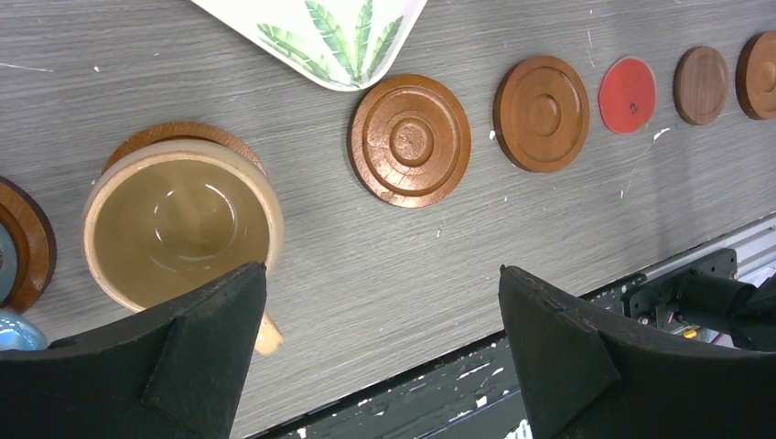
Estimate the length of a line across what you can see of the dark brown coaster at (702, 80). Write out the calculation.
Real size ≈ 8.7 cm
Edges: (701, 47), (701, 123)
Size in pixels = 123 - 47 = 76 px
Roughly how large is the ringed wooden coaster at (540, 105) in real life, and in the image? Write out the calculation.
Real size ≈ 10.7 cm
Edges: (541, 56), (541, 171)
Size in pixels = 171 - 56 = 115 px
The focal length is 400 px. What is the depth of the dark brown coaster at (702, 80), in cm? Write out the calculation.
Depth = focal length * real size / size in pixels = 400 * 8.7 / 76 = 45.8 cm
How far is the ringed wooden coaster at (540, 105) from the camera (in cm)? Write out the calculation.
Depth = focal length * real size / size in pixels = 400 * 10.7 / 115 = 37.2 cm
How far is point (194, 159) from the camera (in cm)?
19.2
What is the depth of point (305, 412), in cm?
33.3
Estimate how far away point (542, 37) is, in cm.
37.6
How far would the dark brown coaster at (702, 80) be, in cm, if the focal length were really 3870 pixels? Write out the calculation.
Depth = focal length * real size / size in pixels = 3870 * 8.7 / 76 = 443.0 cm
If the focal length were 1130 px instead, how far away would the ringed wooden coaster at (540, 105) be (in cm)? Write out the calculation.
Depth = focal length * real size / size in pixels = 1130 * 10.7 / 115 = 105.1 cm
